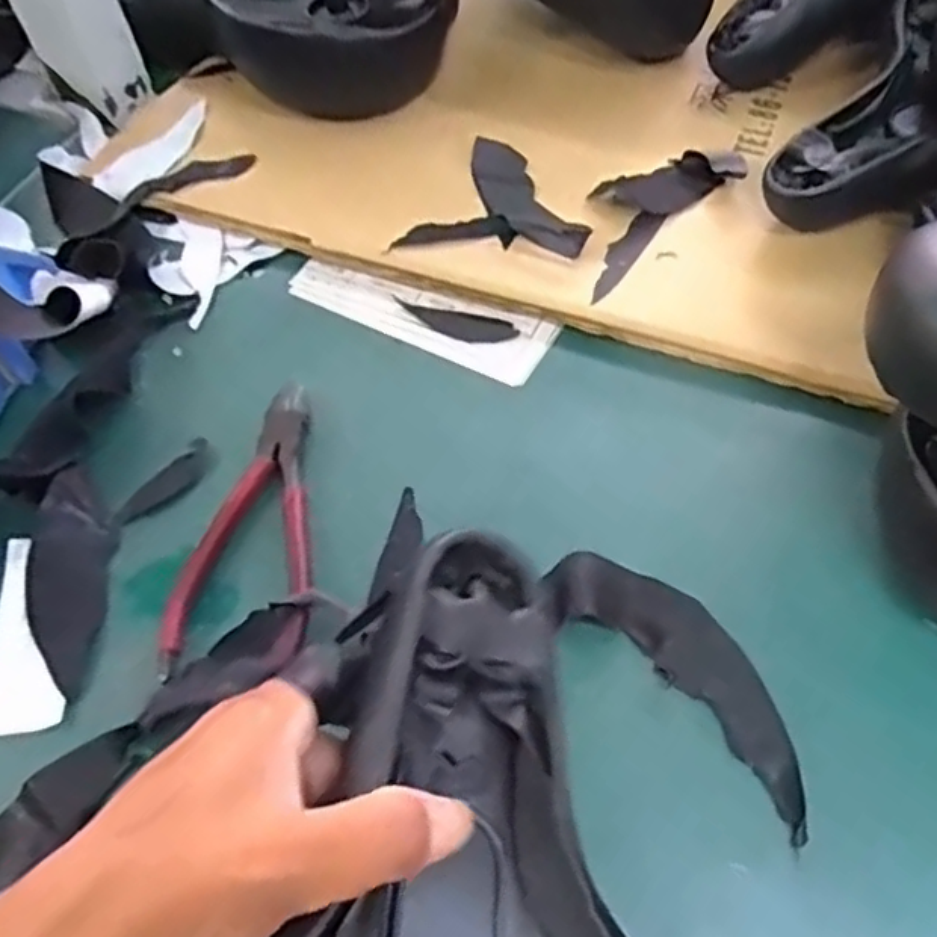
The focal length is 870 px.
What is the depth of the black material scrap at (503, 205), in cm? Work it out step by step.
Edge pixels: (389, 246), (580, 255)
True size ≈ 11.2 cm
Size in the image = sqrt((580 - 389)^2 + (255 - 246)^2) = 191 px
Depth = focal length * true size / size in the image = 870 * 11.2 / 191 = 51.0 cm
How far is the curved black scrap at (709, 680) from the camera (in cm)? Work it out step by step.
Edge pixels: (545, 574), (807, 825)
True size ≈ 15.4 cm
Size in the image = sqrt((807 - 545)^2 + (825 - 574)^2) = 363 px
Depth = focal length * true size / size in the image = 870 * 15.4 / 363 = 36.9 cm
